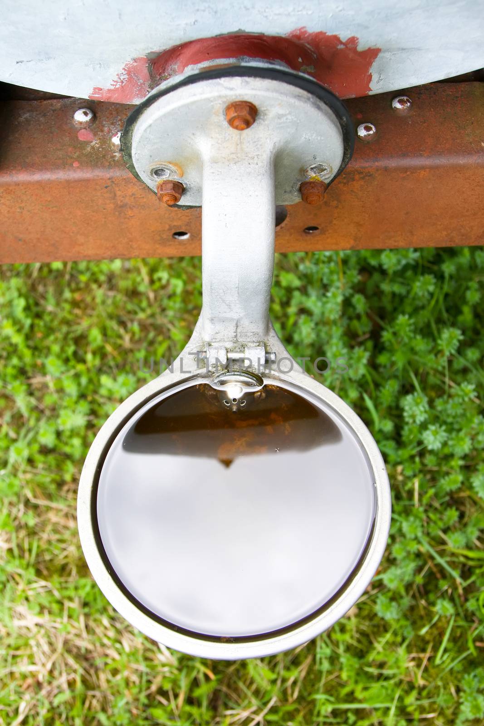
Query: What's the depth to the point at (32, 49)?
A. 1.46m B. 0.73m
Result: B
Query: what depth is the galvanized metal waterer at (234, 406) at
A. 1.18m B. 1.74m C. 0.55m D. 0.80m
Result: D
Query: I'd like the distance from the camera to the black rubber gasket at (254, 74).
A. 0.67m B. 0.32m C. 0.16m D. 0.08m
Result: A
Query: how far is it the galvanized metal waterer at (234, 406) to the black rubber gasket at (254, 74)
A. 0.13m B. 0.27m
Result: B
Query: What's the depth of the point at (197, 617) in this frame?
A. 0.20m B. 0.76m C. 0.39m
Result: B
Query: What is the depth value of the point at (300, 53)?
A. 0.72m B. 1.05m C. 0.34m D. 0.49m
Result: A
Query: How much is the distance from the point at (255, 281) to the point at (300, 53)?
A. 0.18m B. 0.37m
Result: A
